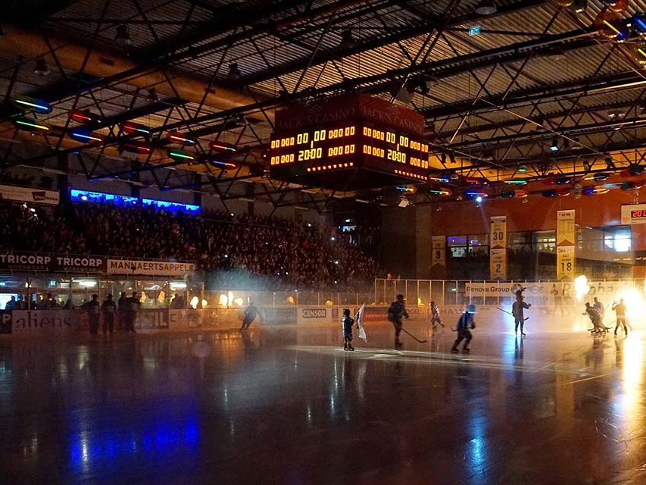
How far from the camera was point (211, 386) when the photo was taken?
1288 centimetres

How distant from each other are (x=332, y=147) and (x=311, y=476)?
10.5 meters

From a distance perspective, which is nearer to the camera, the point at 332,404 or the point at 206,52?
the point at 332,404

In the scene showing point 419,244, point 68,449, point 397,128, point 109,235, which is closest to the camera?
point 68,449

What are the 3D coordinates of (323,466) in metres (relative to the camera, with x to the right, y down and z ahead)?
(0.01, 2.52, 7.36)

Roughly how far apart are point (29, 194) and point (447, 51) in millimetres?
21507

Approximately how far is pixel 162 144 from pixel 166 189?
1143 cm

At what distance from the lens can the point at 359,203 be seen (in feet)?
172

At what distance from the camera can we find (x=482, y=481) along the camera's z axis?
6885 mm

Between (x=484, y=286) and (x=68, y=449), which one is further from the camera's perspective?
(x=484, y=286)

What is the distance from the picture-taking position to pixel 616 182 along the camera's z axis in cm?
4048

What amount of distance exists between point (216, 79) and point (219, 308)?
46.3 feet

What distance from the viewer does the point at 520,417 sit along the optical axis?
1017cm

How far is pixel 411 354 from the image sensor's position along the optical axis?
64.8 feet

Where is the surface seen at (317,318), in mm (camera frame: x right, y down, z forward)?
(-309, 4386, 37751)

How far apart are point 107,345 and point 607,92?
65.9 feet

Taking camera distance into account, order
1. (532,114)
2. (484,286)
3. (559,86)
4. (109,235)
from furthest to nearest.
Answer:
(484,286), (109,235), (532,114), (559,86)

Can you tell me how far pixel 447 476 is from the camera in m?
7.04

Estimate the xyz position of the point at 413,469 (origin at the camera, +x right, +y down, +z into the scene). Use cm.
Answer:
(100, 252, 729)

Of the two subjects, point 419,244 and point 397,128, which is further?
point 419,244

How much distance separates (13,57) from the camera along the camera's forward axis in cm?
2089

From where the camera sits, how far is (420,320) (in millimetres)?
40717

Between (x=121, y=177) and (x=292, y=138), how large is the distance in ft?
72.3
